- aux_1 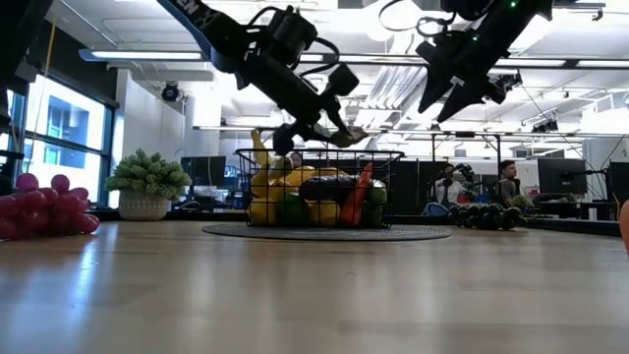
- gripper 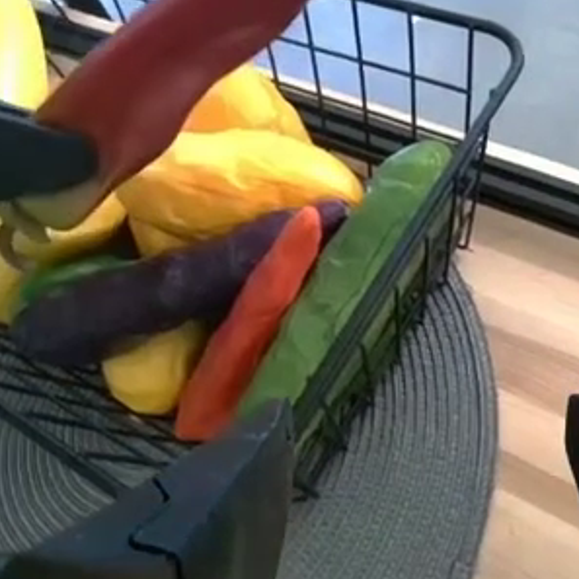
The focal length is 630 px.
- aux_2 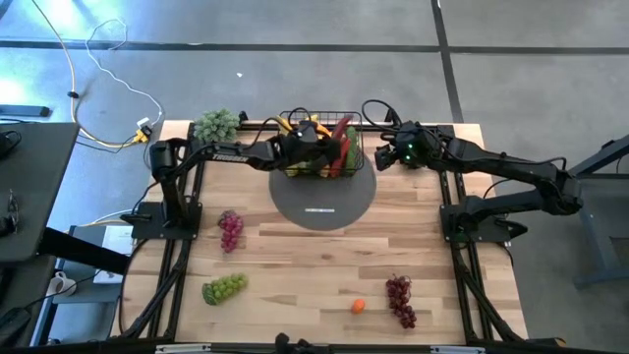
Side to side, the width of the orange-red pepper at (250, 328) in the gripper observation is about 21 millimeters.
